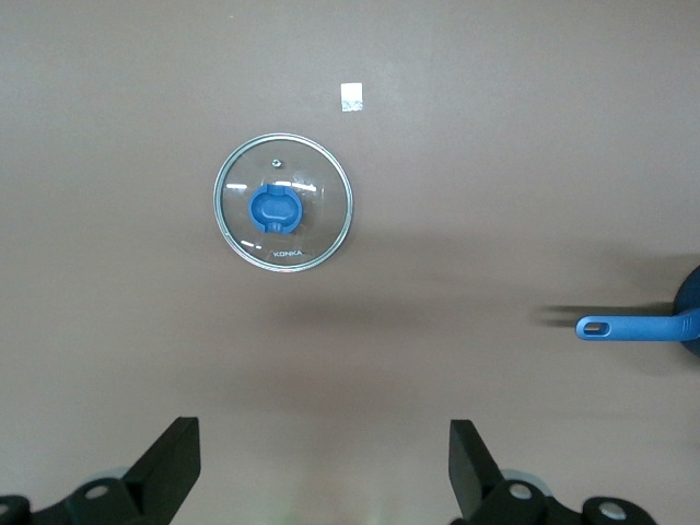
Prompt: If detections are sorted by top-left-origin y in ascending order, which comes first, the lid or the small white tag @ (350, 97)?
Response: the small white tag

Prompt: If paint floods the photo upward from the bottom, does the lid stay clear of it longer than the small white tag @ (350, 97)?
Response: no

